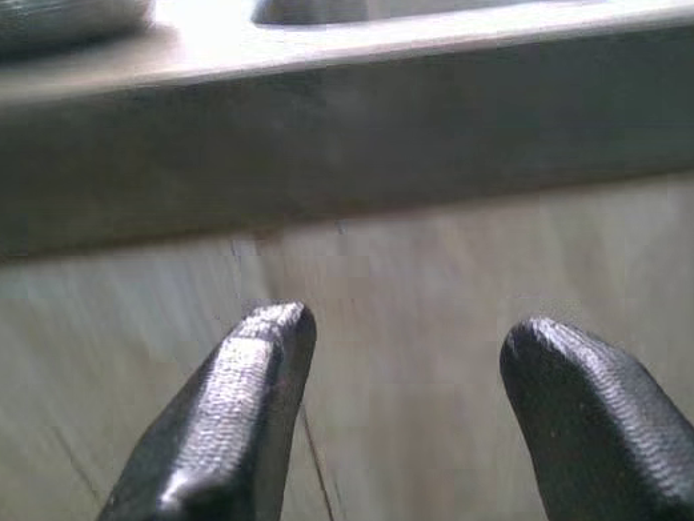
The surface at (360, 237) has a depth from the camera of 0.315 metres.
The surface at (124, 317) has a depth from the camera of 0.344 metres.
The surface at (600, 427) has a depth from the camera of 0.067 metres.
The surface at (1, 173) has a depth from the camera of 0.270 metres.
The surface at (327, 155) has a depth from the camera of 0.271 metres.
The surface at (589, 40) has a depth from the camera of 0.243 metres.
